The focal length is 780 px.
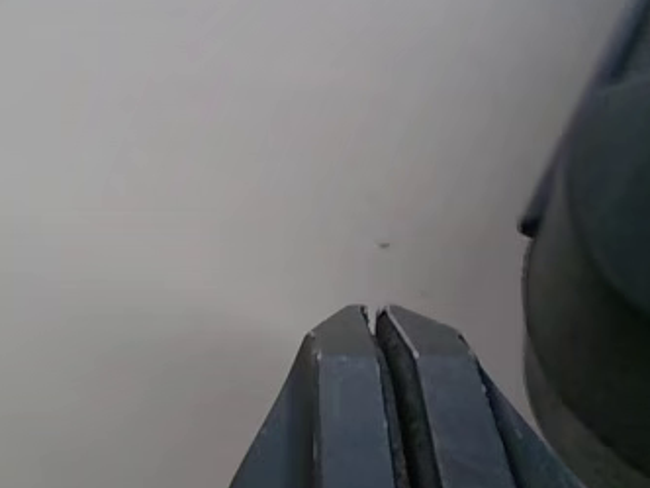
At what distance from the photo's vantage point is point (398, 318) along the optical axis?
88 mm

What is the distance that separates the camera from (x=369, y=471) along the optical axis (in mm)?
65

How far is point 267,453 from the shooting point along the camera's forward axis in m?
0.069

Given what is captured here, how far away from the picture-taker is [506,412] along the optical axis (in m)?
0.073

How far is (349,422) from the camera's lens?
0.226 ft

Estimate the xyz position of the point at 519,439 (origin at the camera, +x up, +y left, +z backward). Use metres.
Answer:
(-0.018, -0.018, -0.071)

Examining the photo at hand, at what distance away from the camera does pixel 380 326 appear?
89 mm

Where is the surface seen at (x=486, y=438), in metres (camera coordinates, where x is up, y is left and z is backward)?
(-0.017, -0.014, -0.069)

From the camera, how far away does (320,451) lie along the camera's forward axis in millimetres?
66

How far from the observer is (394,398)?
0.249 ft

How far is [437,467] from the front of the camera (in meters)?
0.066
